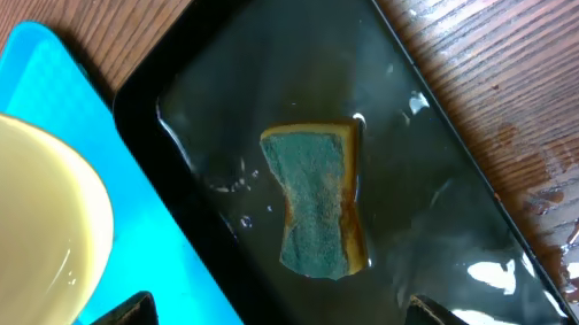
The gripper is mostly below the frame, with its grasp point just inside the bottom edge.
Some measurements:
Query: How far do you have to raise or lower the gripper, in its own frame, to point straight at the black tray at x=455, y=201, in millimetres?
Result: Shift 26 mm down.
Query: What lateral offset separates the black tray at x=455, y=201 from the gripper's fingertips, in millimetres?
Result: Best guess: 96 mm to the right.
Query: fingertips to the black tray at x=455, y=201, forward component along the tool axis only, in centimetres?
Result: Approx. 10.9 cm.
